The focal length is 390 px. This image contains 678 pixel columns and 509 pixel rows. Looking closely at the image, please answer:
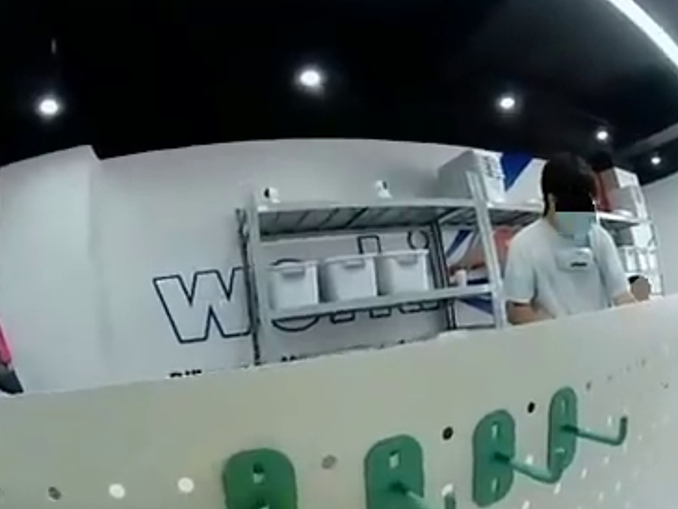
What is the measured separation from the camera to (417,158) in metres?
3.239

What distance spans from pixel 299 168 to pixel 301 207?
79.7cm

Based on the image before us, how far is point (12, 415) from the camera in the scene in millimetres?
94

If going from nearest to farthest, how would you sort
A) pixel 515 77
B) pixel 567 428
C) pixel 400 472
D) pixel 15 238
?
pixel 400 472
pixel 567 428
pixel 15 238
pixel 515 77

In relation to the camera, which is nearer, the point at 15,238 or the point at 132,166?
the point at 15,238

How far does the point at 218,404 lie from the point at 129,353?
2489 millimetres

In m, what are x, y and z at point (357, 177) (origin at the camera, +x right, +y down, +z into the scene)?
(0.156, -0.595, 2.999)

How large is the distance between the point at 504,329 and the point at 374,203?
7.317 feet

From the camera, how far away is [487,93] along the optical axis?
3078mm

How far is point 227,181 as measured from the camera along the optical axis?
104.99 inches

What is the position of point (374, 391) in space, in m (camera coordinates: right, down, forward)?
(0.014, 0.049, 0.137)

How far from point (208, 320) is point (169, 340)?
0.946 feet

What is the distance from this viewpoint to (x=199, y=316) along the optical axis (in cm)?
238.6

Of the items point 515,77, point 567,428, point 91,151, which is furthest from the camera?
point 515,77

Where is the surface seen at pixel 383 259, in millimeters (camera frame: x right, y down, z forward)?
(252, 22, 2214)

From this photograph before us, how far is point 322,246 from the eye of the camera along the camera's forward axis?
2.753 m

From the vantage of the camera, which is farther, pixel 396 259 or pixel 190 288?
pixel 190 288

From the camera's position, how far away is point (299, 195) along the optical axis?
280.8cm

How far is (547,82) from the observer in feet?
9.717

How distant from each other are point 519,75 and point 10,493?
3.681 metres

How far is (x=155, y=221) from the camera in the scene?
7.983ft

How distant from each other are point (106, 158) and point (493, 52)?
302.7 cm

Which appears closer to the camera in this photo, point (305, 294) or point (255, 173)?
point (305, 294)
